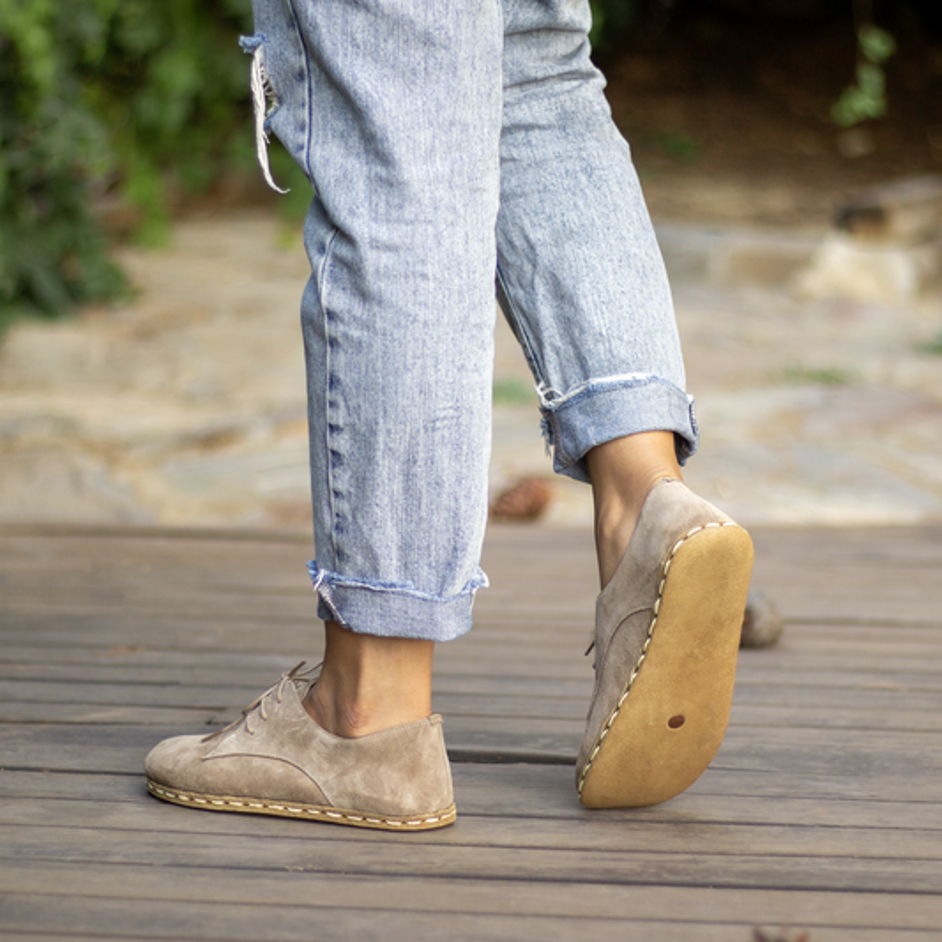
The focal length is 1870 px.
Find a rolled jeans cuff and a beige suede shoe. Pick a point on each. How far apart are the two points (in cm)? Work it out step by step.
Rolled jeans cuff: at (393, 607), depth ≈ 145.5 cm
Beige suede shoe: at (665, 653), depth ≈ 148.9 cm
Difference in the image plane ≈ 21.9 cm
Depth difference = 148.9 - 145.5 = 3.4 cm
Total distance = √(difference in the image plane² + depth difference²) = √(21.9² + 3.4²) = 22.2 cm
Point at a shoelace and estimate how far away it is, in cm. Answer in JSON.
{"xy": [264, 697], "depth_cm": 158.0}
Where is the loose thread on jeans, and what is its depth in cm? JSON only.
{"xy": [260, 113], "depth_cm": 149.6}
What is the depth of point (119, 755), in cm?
167.8
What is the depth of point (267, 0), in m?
1.45
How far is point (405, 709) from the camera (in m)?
1.51
